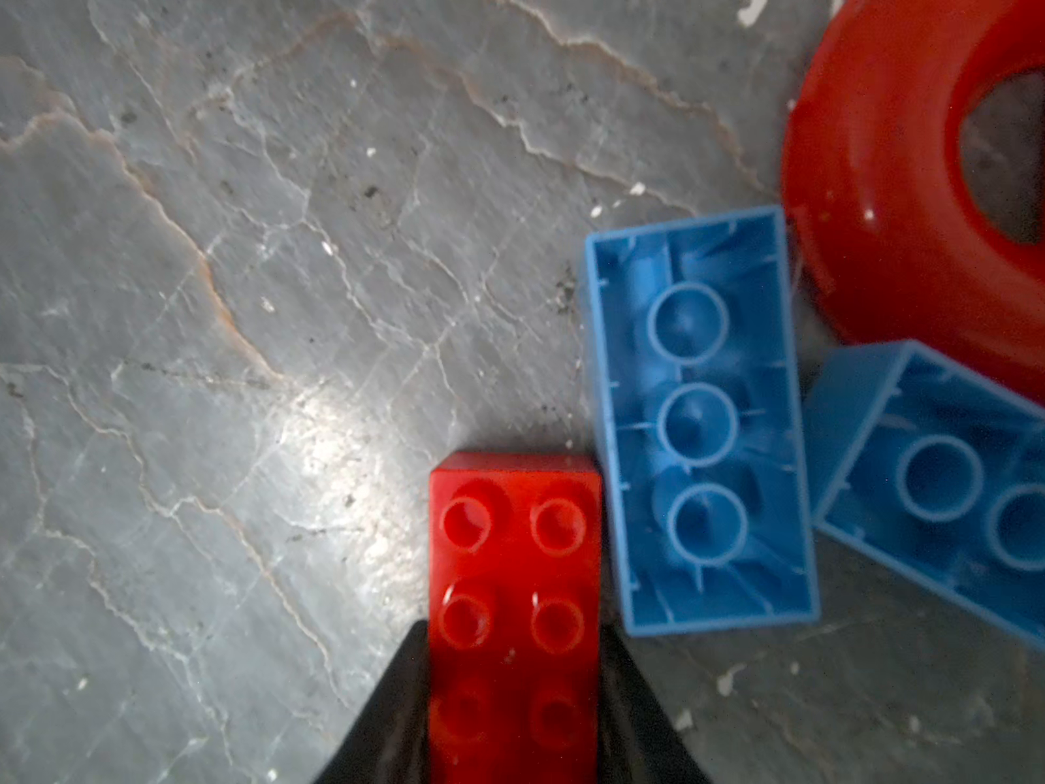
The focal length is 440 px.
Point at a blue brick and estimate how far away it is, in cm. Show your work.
Position in the image: (695, 420)
Edge pixels: (596, 433), (798, 413)
Apparent span = √((798 - 596)² + (433 - 413)²) = 203 px
Real span ≈ 3.2 cm
Depth = focal length × real span / apparent span = 440 × 3.2 / 203 = 6.9 cm
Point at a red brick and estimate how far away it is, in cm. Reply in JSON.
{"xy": [515, 543], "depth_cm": 7.8}
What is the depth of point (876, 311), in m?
0.084
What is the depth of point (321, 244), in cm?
10.0
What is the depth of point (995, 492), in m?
0.072
